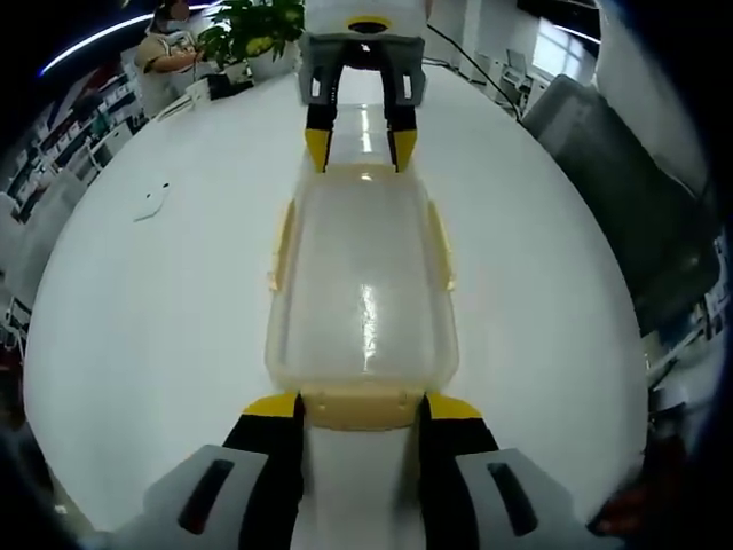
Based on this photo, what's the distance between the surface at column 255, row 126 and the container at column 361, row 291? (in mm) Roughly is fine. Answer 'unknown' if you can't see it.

Approximately 320 mm.

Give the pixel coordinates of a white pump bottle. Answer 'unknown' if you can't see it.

unknown

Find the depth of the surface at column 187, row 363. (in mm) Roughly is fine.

128 mm or so.

